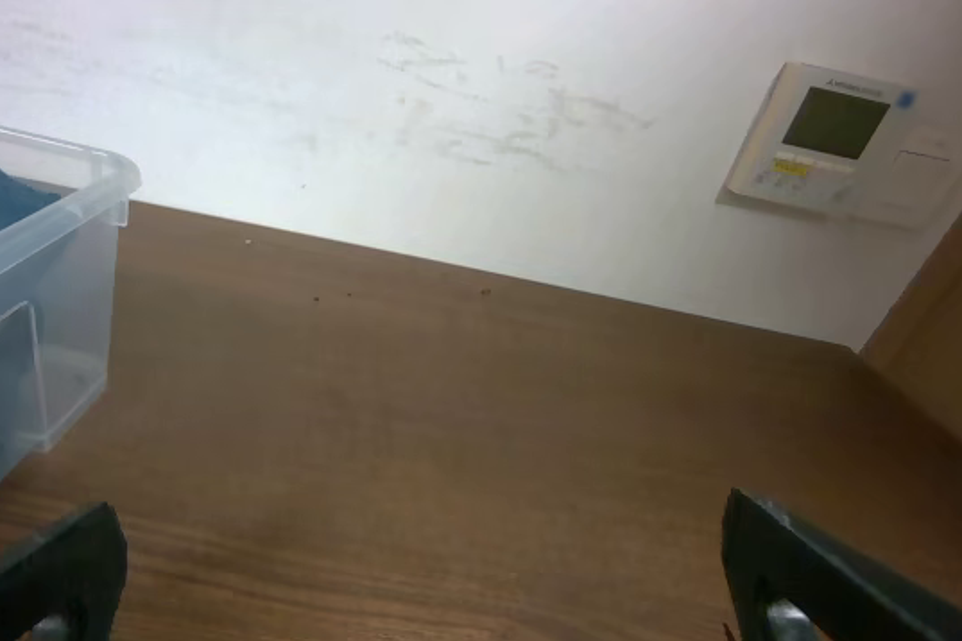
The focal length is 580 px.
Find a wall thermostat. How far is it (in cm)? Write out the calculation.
Location: (841, 158)
Edges: (832, 213), (862, 77)
Size in pixels = sqrt((862 - 832)**2 + (213 - 77)**2) = 139 px
Physical size ~ 13.2 cm
Distance = focal length * physical size / size in pixels = 580 * 13.2 / 139 = 55.1 cm
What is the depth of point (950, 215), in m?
0.606
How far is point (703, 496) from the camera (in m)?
0.391
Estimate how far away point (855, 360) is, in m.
0.653
